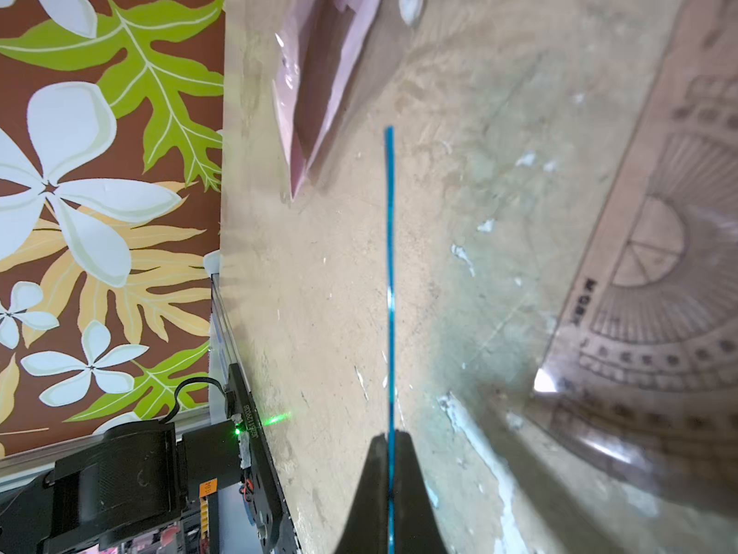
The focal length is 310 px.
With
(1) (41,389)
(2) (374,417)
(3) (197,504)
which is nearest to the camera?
(2) (374,417)

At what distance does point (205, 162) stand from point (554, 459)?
0.556 m

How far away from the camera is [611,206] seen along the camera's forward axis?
6.6cm

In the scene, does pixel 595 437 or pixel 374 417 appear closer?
pixel 595 437

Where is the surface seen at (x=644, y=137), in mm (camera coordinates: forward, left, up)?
(61, -57, 27)

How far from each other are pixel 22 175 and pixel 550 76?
57.5 cm

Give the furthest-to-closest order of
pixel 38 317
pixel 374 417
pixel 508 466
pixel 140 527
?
pixel 38 317 → pixel 140 527 → pixel 374 417 → pixel 508 466

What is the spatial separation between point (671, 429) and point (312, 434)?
0.679 ft

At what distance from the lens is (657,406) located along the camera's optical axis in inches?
2.41

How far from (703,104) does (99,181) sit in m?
0.584

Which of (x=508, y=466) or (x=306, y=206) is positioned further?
(x=306, y=206)

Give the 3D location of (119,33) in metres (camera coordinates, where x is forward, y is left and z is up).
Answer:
(0.391, 0.300, 0.274)

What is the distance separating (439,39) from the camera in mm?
105

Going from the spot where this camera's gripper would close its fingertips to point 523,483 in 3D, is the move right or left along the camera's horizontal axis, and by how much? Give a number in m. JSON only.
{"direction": "right", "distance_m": 0.039}

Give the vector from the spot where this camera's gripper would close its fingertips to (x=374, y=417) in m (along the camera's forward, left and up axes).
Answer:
(0.057, 0.002, -0.013)

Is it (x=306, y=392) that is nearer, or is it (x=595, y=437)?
(x=595, y=437)

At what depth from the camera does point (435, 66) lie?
10.7 centimetres

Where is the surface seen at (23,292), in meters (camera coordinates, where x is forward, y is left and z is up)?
(0.452, 0.471, -0.020)

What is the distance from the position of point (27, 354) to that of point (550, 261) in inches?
27.13

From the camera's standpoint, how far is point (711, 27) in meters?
0.052

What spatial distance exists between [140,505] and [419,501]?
317 mm

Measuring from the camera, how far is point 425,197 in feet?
0.378

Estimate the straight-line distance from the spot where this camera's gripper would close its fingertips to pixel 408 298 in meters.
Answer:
0.053

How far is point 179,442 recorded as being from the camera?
33.3cm

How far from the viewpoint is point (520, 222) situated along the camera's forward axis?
0.084 meters

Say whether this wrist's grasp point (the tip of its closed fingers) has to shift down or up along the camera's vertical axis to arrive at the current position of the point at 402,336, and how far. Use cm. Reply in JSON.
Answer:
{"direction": "up", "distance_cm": 2.7}

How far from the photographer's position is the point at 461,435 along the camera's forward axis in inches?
4.17
